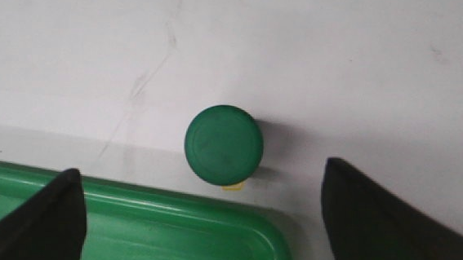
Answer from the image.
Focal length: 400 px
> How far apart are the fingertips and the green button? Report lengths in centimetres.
About 8.0 centimetres.
